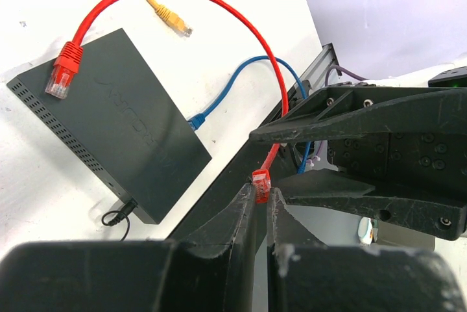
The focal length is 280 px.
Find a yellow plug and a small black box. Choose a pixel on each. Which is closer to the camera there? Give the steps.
Yellow plug: pixel (169, 16), depth ≈ 31.7 cm
Small black box: pixel (118, 120), depth ≈ 24.5 cm
Depths: 24.5 < 31.7
Closer to the camera: small black box
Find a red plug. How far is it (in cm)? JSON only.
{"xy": [68, 61], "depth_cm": 21.0}
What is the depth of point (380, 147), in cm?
18.9
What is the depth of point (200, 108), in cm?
35.8
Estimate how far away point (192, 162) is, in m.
0.31
